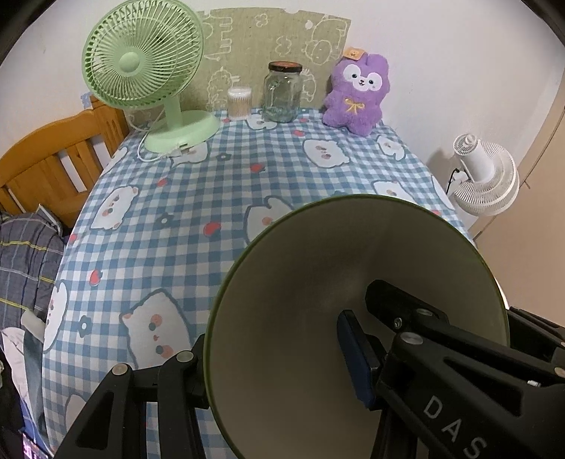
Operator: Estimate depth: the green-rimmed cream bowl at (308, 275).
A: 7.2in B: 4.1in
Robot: B: 4.1in
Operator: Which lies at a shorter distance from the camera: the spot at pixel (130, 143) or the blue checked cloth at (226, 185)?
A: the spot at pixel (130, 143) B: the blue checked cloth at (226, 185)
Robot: B: the blue checked cloth at (226, 185)
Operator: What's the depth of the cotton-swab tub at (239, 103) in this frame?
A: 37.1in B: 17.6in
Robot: B: 17.6in
